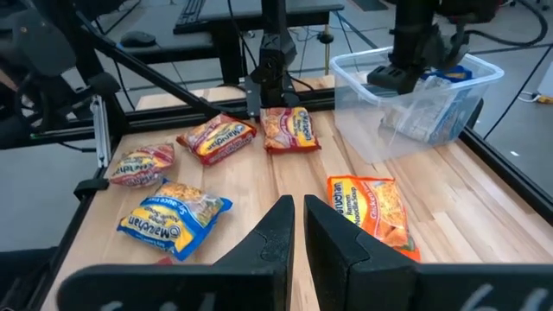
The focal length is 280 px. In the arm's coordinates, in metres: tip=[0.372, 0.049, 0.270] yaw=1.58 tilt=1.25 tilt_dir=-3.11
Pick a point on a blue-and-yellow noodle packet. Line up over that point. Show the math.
Blue-and-yellow noodle packet: at (171, 220)
Going straight down, the gripper lands: below the image
Error right in the image ≈ -0.175 m
Error up in the image ≈ 0.187 m
Image right, in the arm's axes = (cos(yaw), sin(yaw)) = (cos(1.58), sin(1.58)) = (-0.009, 1.000)
Image up, in the arm's axes = (-sin(yaw), cos(yaw)) = (-1.000, -0.009)
Move = error right · image right + error up · image up = -0.175 · (-0.009, 1.000) + 0.187 · (-1.000, -0.009) = (-0.185, -0.177) m
Goal = tip + move = (0.372, 0.049) + (-0.185, -0.177) = (0.187, -0.128) m
Distance to move = √((-0.185)² + (-0.177)²) = 0.256 m
Already lined up (within 0.02 m)? 0.256 ≥ 0.02, so no
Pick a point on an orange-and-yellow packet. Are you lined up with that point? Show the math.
Orange-and-yellow packet: at (364, 197)
Going straight down, the gripper lands: below the image
Error right in the image ≈ 0.111 m
Error up in the image ≈ 0.222 m
Image right, in the arm's axes = (cos(yaw), sin(yaw)) = (cos(1.58), sin(1.58)) = (-0.009, 1.000)
Image up, in the arm's axes = (-sin(yaw), cos(yaw)) = (-1.000, -0.009)
Move = error right · image right + error up · image up = 0.111 · (-0.009, 1.000) + 0.222 · (-1.000, -0.009) = (-0.223, 0.109) m
Goal = tip + move = (0.372, 0.049) + (-0.223, 0.109) = (0.149, 0.158) m
Distance to move = √((-0.223)² + 0.109²) = 0.248 m
Lined up (within 0.02 m)? 0.248 ≥ 0.02, so no
